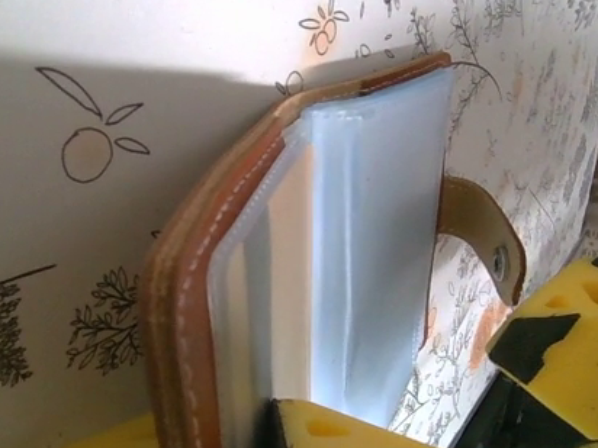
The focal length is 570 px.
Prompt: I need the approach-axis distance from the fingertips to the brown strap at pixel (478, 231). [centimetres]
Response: 9.4 cm

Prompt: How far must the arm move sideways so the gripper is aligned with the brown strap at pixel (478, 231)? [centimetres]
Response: right: 7.9 cm

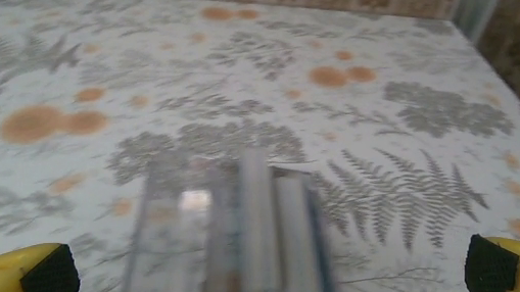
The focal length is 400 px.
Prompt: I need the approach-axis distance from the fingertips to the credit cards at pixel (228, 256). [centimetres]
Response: 12.0 cm

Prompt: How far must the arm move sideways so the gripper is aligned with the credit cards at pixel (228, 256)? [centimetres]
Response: left: 2.5 cm

